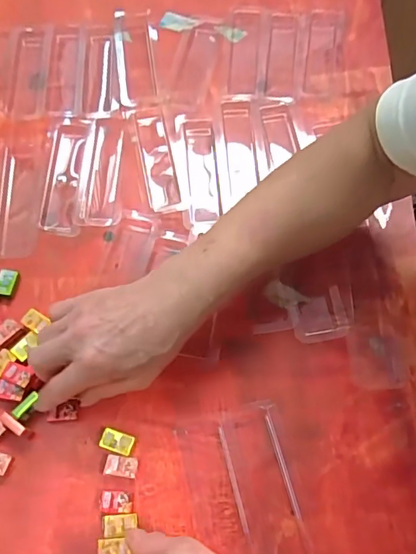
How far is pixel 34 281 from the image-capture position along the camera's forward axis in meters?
0.432

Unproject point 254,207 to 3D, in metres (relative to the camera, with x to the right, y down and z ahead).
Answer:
(0.035, -0.042, 0.368)

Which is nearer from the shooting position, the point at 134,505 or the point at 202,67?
the point at 134,505

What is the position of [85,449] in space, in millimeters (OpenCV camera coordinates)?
(-101, 147, 348)

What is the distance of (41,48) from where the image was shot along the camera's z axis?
1.933 ft

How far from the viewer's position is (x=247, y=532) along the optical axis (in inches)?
12.23

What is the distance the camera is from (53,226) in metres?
0.456

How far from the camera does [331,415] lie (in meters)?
0.360

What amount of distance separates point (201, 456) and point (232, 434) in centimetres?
3.2

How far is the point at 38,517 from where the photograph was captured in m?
0.321

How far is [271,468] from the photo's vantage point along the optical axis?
1.108 feet

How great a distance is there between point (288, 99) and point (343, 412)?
34.2 centimetres

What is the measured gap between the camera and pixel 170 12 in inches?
24.04

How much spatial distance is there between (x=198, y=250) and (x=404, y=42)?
78.5cm

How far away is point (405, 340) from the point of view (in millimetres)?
395

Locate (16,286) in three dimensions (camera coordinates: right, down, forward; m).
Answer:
(-0.176, 0.020, 0.428)

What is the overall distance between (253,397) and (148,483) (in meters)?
0.111

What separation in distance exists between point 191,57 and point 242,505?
0.492 metres

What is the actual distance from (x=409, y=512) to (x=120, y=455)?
9.13 inches
